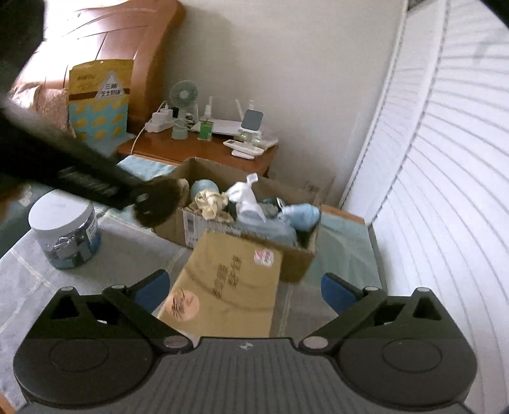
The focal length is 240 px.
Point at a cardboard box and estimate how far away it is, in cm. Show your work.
Location: (223, 292)
Edges: (178, 276), (274, 305)
Size in the image = sqrt((274 - 178)^2 + (305 - 276)^2) = 100 px
Real size: about 9.2 cm
Depth = focal length * real size / size in the image = 240 * 9.2 / 100 = 22.1 cm
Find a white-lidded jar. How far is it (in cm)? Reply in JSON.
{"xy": [62, 220], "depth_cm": 21.7}
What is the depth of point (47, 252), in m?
0.225
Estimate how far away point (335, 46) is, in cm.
66.6
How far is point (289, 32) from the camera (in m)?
0.683
